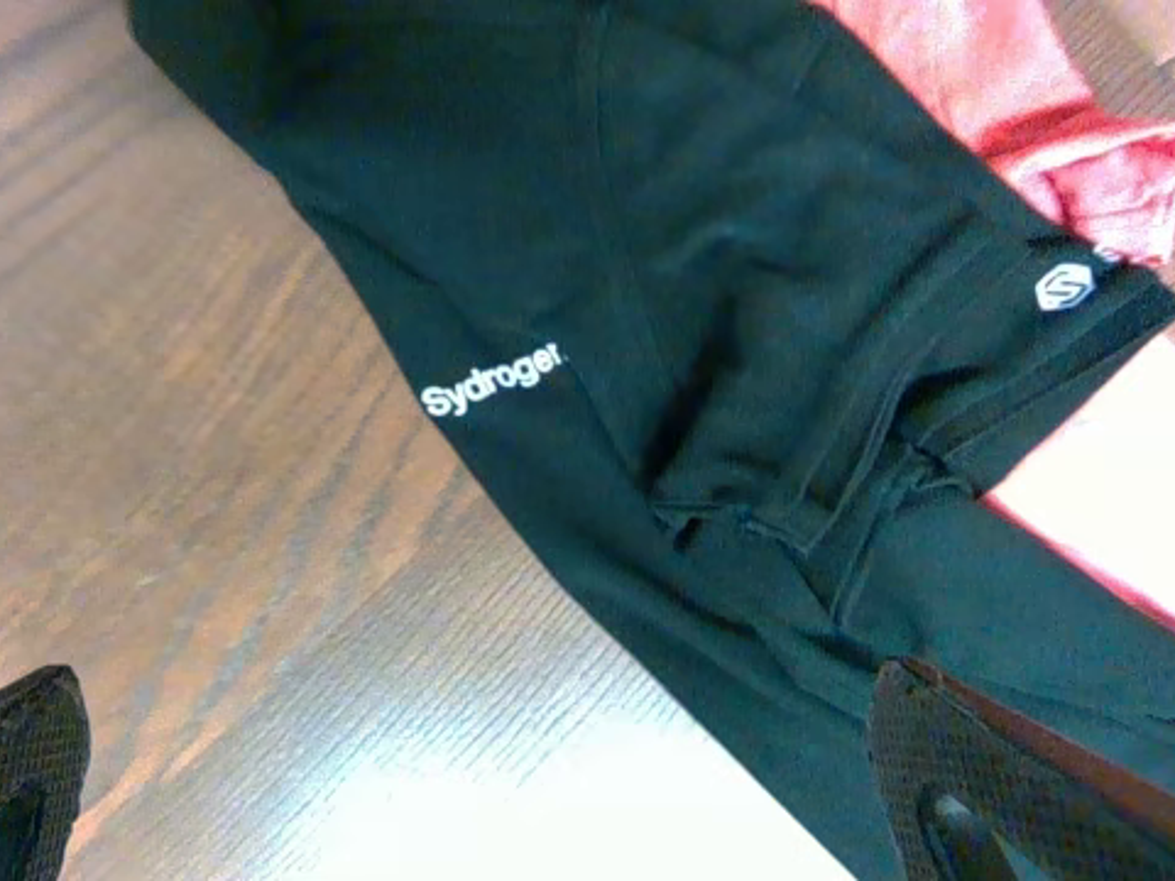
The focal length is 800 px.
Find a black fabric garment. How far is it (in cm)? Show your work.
Location: (698, 270)
Edges: (549, 564), (960, 149)
Size in the image = √((960 − 549)² + (564 − 149)²) = 584 px
Physical size ≈ 22.2 cm
Distance = focal length × physical size / size in the image = 800 × 22.2 / 584 = 30.4 cm
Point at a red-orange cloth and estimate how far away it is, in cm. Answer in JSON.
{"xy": [1100, 167], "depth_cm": 29.7}
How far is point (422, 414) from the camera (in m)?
0.320
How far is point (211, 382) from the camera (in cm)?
31.9
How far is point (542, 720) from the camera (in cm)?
31.8
